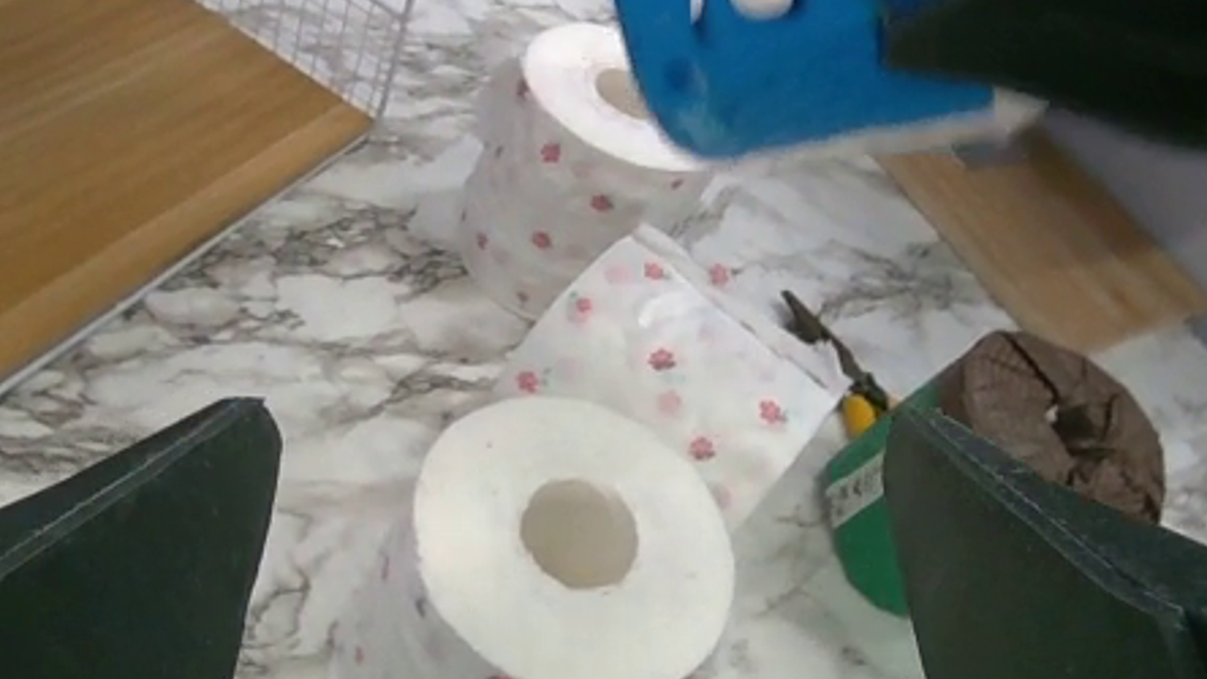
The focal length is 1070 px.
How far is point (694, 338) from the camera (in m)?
0.43
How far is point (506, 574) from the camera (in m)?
0.32
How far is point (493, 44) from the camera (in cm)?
71.2
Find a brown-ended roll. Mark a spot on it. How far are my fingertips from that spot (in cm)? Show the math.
Where the fingertips would meet: pixel (565, 432), depth ≈ 14.9 cm
Brown-ended roll: pixel (1053, 408), depth ≈ 47.2 cm
Forward = object depth - fingertip depth = 47.2 - 14.9 = 32.3 cm
Right of the fingertips ≈ 20.3 cm
Down from the fingertips ≈ 3.0 cm
Total distance = √(forward² + right² + down²) = √(32.3² + 20.3² + 3.0²) = 38.3 cm
